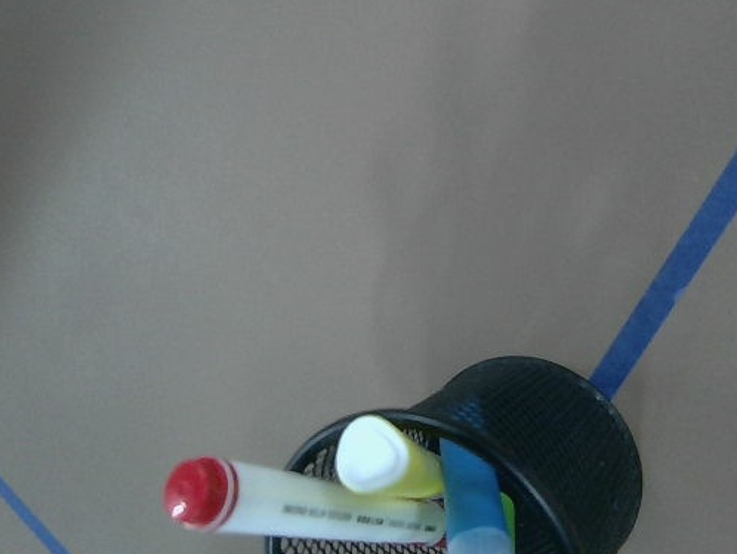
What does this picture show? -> A mesh pen holder with several markers in it stands on a plain surface marked with strips of tape.
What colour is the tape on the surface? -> Blue
I need the actual distance from the blue pen at x=475, y=541 to point x=647, y=445, not the on-screen one. (Unit: mm) Just the number. -> 113
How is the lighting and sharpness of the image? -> The image is rather dim and slightly soft or grainy.
